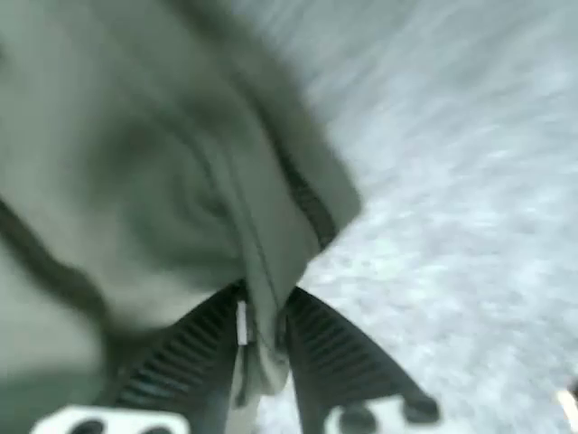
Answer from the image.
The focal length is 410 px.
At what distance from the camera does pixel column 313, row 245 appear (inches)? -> 5.0
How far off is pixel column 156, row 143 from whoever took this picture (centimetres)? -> 11.4
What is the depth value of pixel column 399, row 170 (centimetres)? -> 12.5
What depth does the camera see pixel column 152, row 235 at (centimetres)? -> 12.3
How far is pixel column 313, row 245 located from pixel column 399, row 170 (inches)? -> 1.4
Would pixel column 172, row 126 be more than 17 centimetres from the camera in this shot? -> no
